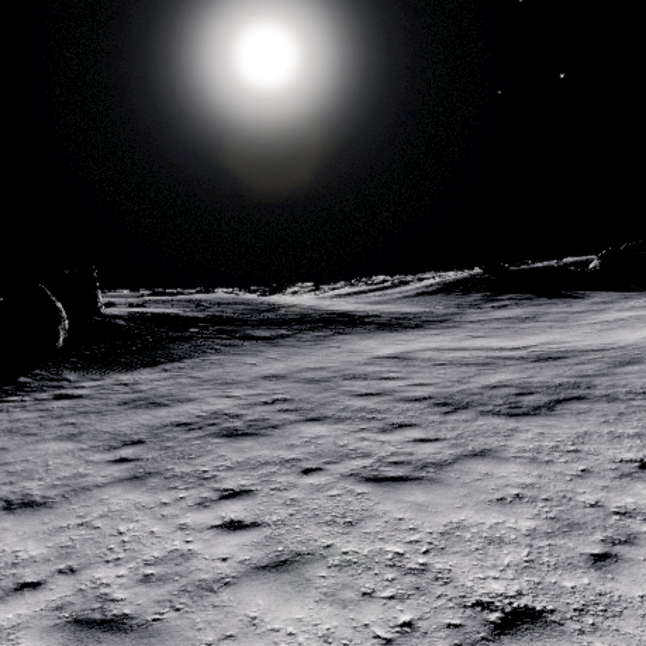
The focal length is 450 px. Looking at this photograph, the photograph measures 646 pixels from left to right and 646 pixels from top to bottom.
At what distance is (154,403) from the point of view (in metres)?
12.9

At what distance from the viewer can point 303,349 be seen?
20.1 meters

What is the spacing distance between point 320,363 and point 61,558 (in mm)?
12439

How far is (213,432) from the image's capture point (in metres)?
9.83

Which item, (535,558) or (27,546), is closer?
(535,558)

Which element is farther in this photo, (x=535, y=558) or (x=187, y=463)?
(x=187, y=463)

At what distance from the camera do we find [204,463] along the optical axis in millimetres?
7911

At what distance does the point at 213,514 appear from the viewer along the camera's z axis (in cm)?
582

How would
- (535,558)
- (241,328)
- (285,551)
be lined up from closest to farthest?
(535,558)
(285,551)
(241,328)

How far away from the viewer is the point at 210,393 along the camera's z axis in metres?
13.6

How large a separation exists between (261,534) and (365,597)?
172cm

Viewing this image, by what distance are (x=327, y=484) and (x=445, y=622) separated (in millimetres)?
3181

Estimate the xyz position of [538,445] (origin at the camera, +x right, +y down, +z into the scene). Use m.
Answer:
(3.54, 2.07, 7.47)

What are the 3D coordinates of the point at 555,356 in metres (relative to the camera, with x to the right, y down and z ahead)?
(7.70, 1.23, 15.34)

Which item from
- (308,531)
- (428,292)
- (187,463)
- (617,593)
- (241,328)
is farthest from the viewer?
(428,292)

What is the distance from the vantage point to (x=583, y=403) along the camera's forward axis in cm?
972

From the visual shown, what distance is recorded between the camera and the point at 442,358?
16714 mm

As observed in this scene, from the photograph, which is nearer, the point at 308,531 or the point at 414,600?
the point at 414,600

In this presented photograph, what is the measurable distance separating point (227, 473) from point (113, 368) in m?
13.1

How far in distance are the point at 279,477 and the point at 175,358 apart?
1396cm

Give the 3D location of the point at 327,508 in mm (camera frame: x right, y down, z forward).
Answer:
(47, 2466, 5727)

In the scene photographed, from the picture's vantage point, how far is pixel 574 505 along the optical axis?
5.31m

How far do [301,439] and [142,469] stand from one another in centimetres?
304
